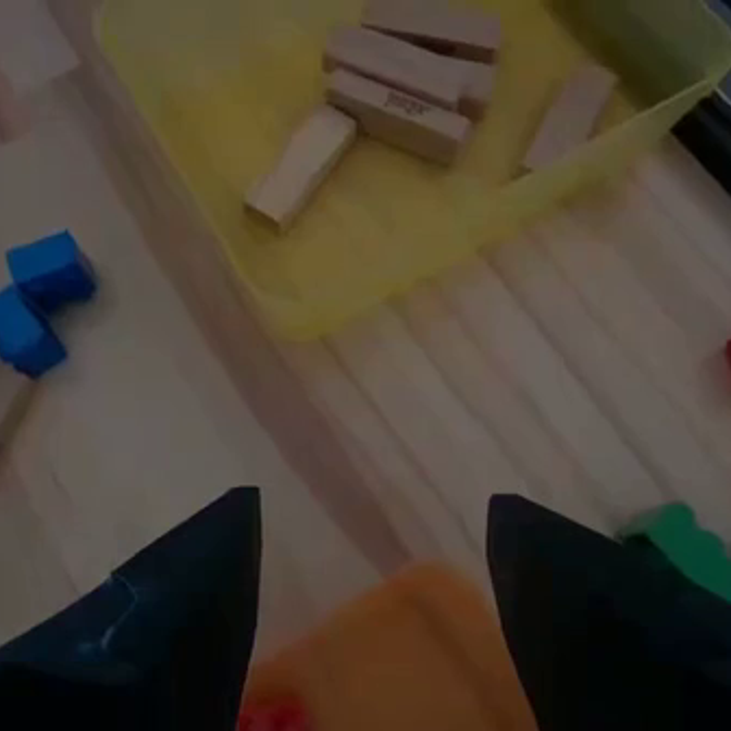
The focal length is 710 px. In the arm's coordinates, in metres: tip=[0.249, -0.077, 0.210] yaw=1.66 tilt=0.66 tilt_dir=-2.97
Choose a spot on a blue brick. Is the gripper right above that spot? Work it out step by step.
Blue brick: at (51, 268)
Going straight down, the gripper lands at: (368, 579)
Error right in the image ≈ -0.149 m
Error up in the image ≈ 0.141 m
Image right, in the arm's axes = (cos(yaw), sin(yaw)) = (cos(1.66), sin(1.66)) = (-0.089, 0.996)
Image up, in the arm's axes = (-sin(yaw), cos(yaw)) = (-0.996, -0.089)
Move = error right × image right + error up × image up = -0.149 × (-0.089, 0.996) + 0.141 × (-0.996, -0.089) = (-0.127, -0.161) m
New position = tip + move = (0.249, -0.077) + (-0.127, -0.161) = (0.122, -0.238) m
Distance to move = √((-0.127)² + (-0.161)²) = 0.205 m
Lined up (within 0.02 m)? 0.205 ≥ 0.02, so no
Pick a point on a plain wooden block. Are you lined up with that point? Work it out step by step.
Plain wooden block: at (325, 133)
Going straight down, the gripper lands at: (368, 579)
Error right in the image ≈ -0.020 m
Error up in the image ≈ 0.227 m
Image right, in the arm's axes = (cos(yaw), sin(yaw)) = (cos(1.66), sin(1.66)) = (-0.089, 0.996)
Image up, in the arm's axes = (-sin(yaw), cos(yaw)) = (-0.996, -0.089)
Move = error right × image right + error up × image up = -0.020 × (-0.089, 0.996) + 0.227 × (-0.996, -0.089) = (-0.224, -0.040) m
New position = tip + move = (0.249, -0.077) + (-0.224, -0.040) = (0.025, -0.117) m
Distance to move = √((-0.224)² + (-0.040)²) = 0.228 m
Lined up (within 0.02 m)? 0.228 ≥ 0.02, so no
